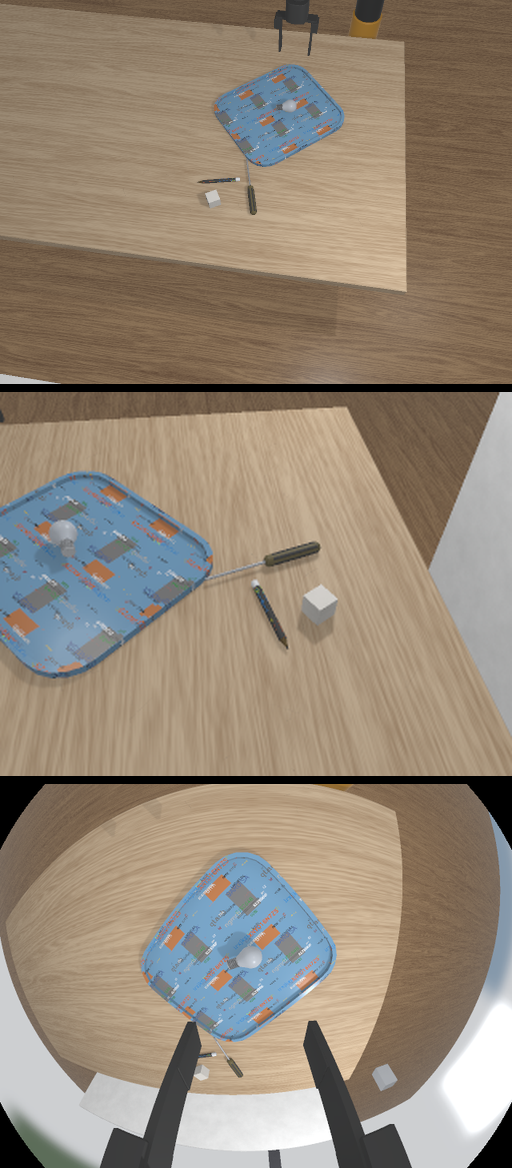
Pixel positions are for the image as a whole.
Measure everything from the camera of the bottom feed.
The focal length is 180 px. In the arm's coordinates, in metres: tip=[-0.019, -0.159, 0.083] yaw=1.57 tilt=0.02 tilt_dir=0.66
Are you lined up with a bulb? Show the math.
Bulb: at (246, 958)
Where the gripper would land: (250, 950)
Offset right in the picture ≈ -0.006 m
Offset up in the picture ≈ -0.012 m
Picture right, in the arm's axes = (cos(yaw), sin(yaw)) = (cos(1.57), sin(1.57)) = (0.001, 1.000)
Picture up, in the arm's axes = (-sin(yaw), cos(yaw)) = (-1.000, 0.001)
Move = offset right × picture right + offset up × picture up = -0.006 × (0.001, 1.000) + (-0.012) × (-1.000, 0.001) = (0.012, -0.006) m
New position = tip + move = (-0.019, -0.159) + (0.012, -0.006) = (-0.007, -0.165) m
Distance to move = √(0.012² + (-0.006)²) = 0.013 m
Lined up (within 0.02 m)? 0.013 < 0.02, so yes
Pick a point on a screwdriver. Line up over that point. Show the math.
Screwdriver: at (232, 1063)
Where the gripper would land: (250, 950)
Offset right in the picture ≈ -0.048 m
Offset up in the picture ≈ -0.275 m
Picture right, in the arm's axes = (cos(yaw), sin(yaw)) = (cos(1.57), sin(1.57)) = (0.001, 1.000)
Picture up, in the arm's axes = (-sin(yaw), cos(yaw)) = (-1.000, 0.001)
Move = offset right × picture right + offset up × picture up = -0.048 × (0.001, 1.000) + (-0.275) × (-1.000, 0.001) = (0.275, -0.048) m
New position = tip + move = (-0.019, -0.159) + (0.275, -0.048) = (0.256, -0.207) m
Distance to move = √(0.275² + (-0.048)²) = 0.279 m
Lined up before moving (within 0.02 m)? 0.279 ≥ 0.02, so no
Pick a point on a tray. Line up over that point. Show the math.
Tray: at (218, 933)
Where the gripper would land: (250, 950)
Offset right in the picture ≈ -0.049 m
Offset up in the picture ≈ 0.020 m
Picture right, in the arm's axes = (cos(yaw), sin(yaw)) = (cos(1.57), sin(1.57)) = (0.001, 1.000)
Picture up, in the arm's axes = (-sin(yaw), cos(yaw)) = (-1.000, 0.001)
Move = offset right × picture right + offset up × picture up = -0.049 × (0.001, 1.000) + 0.020 × (-1.000, 0.001) = (-0.020, -0.049) m
New position = tip + move = (-0.019, -0.159) + (-0.020, -0.049) = (-0.039, -0.208) m
Distance to move = √((-0.020)² + (-0.049)²) = 0.053 m
Lined up before moving (within 0.02 m)? 0.053 ≥ 0.02, so no
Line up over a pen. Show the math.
Pen: at (207, 1055)
Where the gripper would land: (250, 950)
Offset right in the picture ≈ -0.104 m
Offset up in the picture ≈ -0.258 m
Picture right, in the arm's axes = (cos(yaw), sin(yaw)) = (cos(1.57), sin(1.57)) = (0.001, 1.000)
Picture up, in the arm's axes = (-sin(yaw), cos(yaw)) = (-1.000, 0.001)
Move = offset right × picture right + offset up × picture up = -0.104 × (0.001, 1.000) + (-0.258) × (-1.000, 0.001) = (0.258, -0.104) m
New position = tip + move = (-0.019, -0.159) + (0.258, -0.104) = (0.239, -0.263) m
Distance to move = √(0.258² + (-0.104)²) = 0.278 m
Lined up before moving (within 0.02 m)? 0.278 ≥ 0.02, so no
